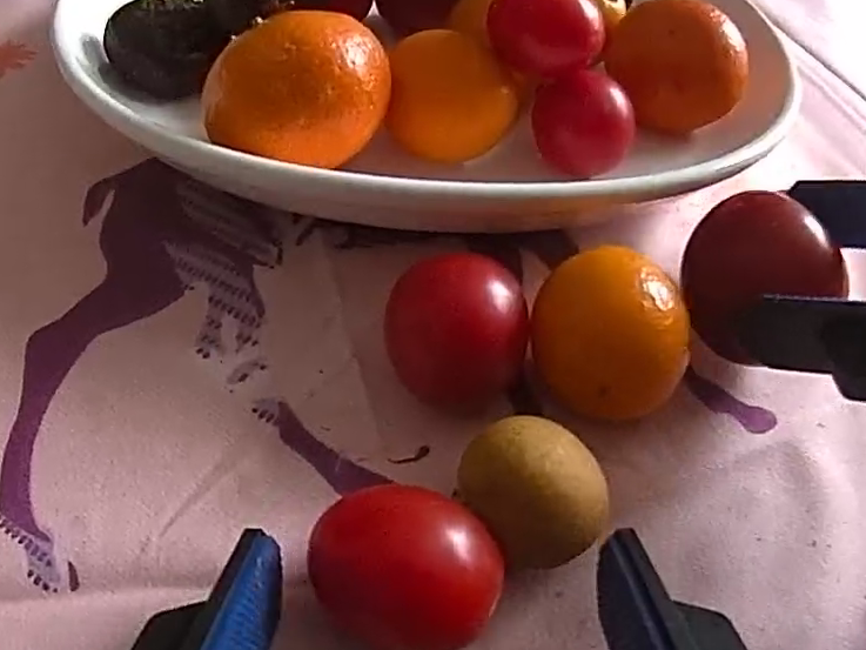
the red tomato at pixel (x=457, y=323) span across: 2.9cm
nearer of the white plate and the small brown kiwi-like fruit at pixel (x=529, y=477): the small brown kiwi-like fruit
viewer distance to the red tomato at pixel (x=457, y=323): 14.4cm
